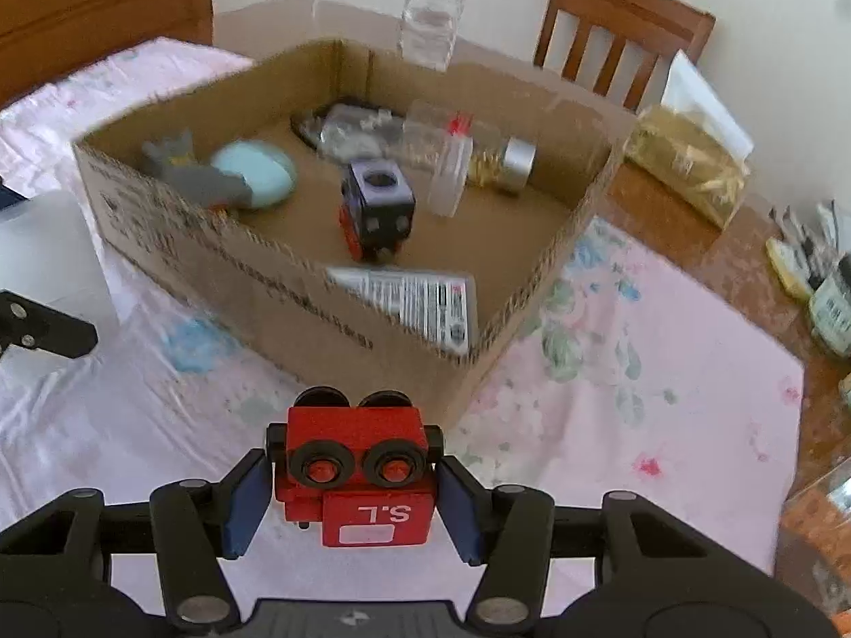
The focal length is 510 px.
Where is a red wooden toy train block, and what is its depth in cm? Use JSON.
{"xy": [357, 470], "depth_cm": 12.4}
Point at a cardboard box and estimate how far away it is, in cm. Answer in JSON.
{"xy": [255, 268], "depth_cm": 19.9}
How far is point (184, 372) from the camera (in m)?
0.243
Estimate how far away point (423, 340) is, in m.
0.167
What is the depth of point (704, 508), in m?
0.216
